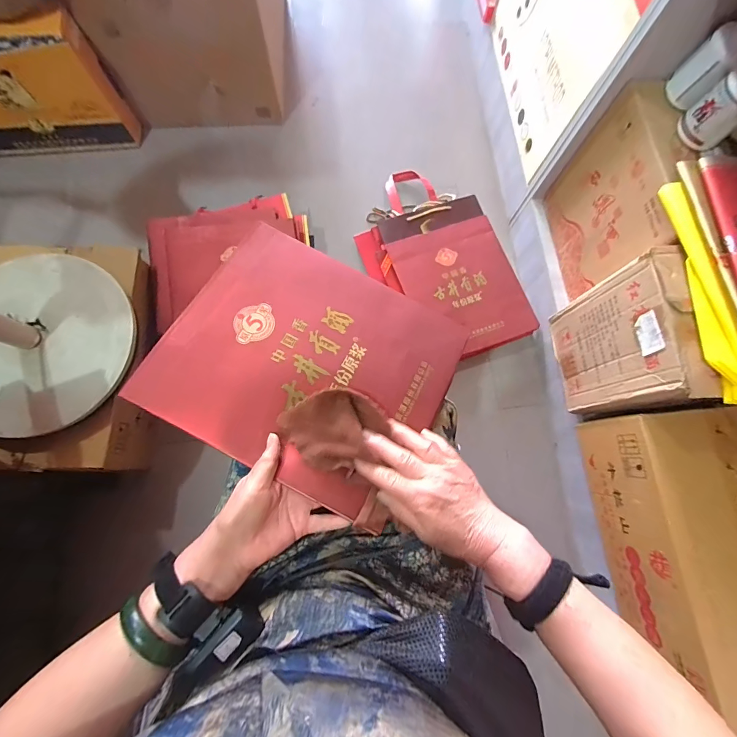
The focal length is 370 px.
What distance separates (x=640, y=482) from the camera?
22.84 inches

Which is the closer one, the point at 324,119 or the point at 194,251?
the point at 194,251

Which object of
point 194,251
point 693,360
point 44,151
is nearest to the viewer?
point 693,360

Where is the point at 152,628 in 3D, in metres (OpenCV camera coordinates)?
(-0.183, 0.220, 0.312)

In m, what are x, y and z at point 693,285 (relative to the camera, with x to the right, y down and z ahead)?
(0.451, -0.115, 0.509)

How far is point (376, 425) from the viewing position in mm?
406

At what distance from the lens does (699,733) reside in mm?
257

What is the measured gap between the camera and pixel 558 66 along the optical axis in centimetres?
72.7

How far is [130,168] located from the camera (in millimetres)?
937

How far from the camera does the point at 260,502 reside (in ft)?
1.189

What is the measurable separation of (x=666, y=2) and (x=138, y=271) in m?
0.932

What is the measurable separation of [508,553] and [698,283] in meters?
0.464

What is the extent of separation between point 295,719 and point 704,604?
1.985 feet

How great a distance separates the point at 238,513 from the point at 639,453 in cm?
59.7

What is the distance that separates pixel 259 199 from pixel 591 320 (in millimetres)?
710

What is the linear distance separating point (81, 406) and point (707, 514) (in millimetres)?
987

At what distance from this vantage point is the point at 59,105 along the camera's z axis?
2.673ft

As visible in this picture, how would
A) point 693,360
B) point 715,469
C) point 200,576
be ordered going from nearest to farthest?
point 200,576, point 693,360, point 715,469

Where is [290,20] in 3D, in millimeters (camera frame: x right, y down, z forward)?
(-230, -1025, 1082)

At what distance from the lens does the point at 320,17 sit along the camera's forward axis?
3.522 ft

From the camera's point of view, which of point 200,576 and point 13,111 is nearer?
point 200,576

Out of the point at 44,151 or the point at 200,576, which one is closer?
the point at 200,576

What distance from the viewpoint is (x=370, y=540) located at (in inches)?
16.55
